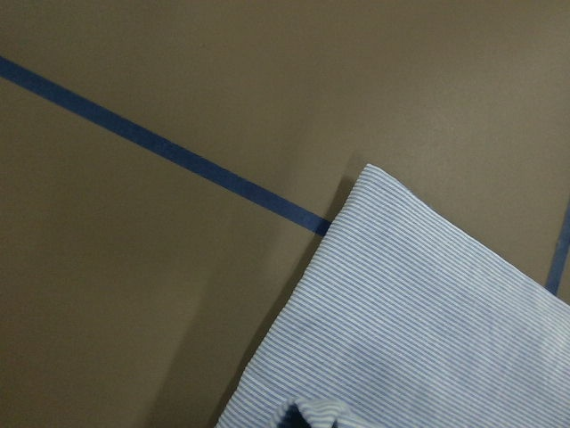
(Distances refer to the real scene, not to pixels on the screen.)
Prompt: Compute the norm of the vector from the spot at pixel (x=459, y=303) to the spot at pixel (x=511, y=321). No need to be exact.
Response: Roughly 0.04 meters

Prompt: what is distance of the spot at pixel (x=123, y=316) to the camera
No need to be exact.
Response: Roughly 0.21 meters

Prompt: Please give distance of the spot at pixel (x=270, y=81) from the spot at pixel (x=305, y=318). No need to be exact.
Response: Roughly 0.14 meters

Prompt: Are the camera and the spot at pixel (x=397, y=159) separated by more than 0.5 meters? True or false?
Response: False

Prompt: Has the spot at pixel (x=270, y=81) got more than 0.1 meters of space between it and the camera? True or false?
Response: True

